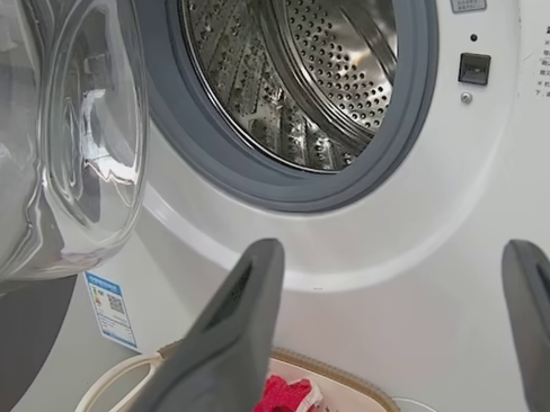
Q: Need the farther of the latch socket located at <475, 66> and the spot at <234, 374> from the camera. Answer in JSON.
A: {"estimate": "latch socket located at <475, 66>"}
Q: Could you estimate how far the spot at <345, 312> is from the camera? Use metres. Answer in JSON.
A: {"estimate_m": 0.555}
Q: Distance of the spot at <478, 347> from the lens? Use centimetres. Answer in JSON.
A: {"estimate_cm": 47.8}
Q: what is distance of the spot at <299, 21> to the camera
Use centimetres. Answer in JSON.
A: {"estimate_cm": 89.8}
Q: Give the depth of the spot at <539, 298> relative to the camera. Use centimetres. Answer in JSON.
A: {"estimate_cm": 8.3}
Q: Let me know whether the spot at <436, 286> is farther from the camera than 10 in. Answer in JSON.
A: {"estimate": true}
